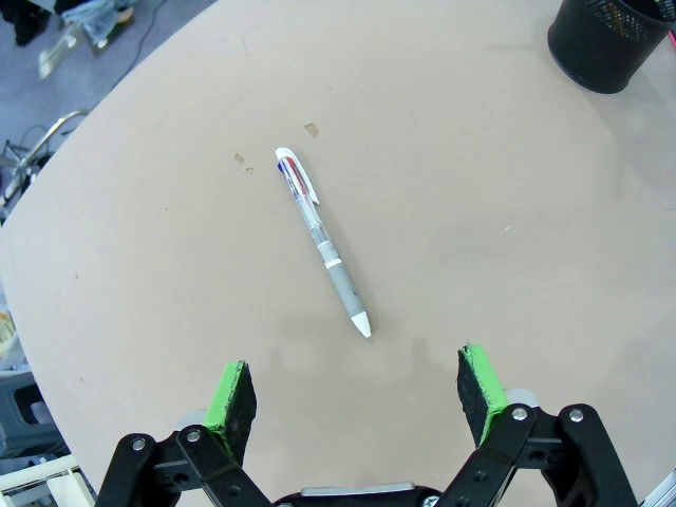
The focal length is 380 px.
lens-to-white pen at (x=322, y=241) distance (cm)	24.8
the spot at pixel (x=639, y=428) range from camera (cm)	20.1
sensor-to-spot at pixel (x=564, y=304) distance (cm)	22.4
farther item, the spot at pixel (x=82, y=489) vs the spot at pixel (x=349, y=221)	spot at pixel (x=82, y=489)
depth at the spot at pixel (x=154, y=259) (cm)	27.8
point-to-point distance the white pen at (x=322, y=241)–the spot at pixel (x=564, y=304) (cm)	16.8
the spot at pixel (x=546, y=69) observed depth (cm)	23.9
the spot at pixel (x=561, y=174) observed depth (cm)	23.2
